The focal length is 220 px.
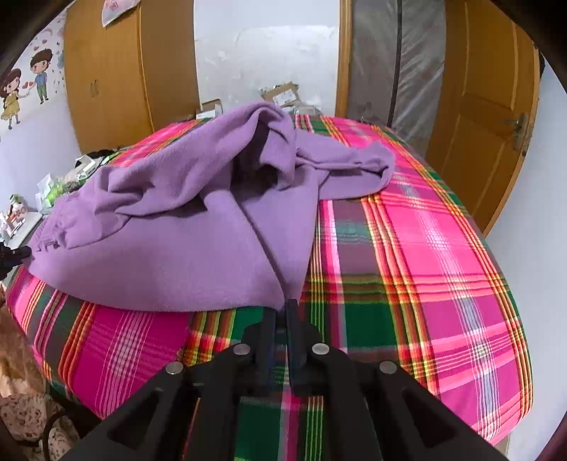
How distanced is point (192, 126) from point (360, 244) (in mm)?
608

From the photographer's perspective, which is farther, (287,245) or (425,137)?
(425,137)

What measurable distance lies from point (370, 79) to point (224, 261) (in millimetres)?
1719

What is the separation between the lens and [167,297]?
0.143 metres

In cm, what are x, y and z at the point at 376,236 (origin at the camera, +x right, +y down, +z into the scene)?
(9.3, -1.2, 19.9)

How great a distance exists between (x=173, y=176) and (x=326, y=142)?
0.771 feet

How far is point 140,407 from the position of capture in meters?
0.043

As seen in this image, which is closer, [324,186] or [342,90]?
[324,186]

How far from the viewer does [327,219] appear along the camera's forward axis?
0.216 m

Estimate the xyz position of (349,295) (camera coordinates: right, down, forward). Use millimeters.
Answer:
(51, 35, 154)

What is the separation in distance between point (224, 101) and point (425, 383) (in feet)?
5.437

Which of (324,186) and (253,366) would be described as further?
(324,186)

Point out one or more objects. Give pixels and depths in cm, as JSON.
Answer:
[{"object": "purple fleece garment", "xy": [184, 231], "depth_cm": 18.6}, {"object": "pink plaid bedspread", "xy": [443, 255], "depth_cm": 18.0}]

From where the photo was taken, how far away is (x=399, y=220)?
8.54 inches

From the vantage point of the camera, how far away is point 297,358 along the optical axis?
0.244ft

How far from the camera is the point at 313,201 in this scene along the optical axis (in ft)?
0.699

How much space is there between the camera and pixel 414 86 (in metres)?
1.057

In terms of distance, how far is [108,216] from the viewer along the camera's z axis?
198 millimetres
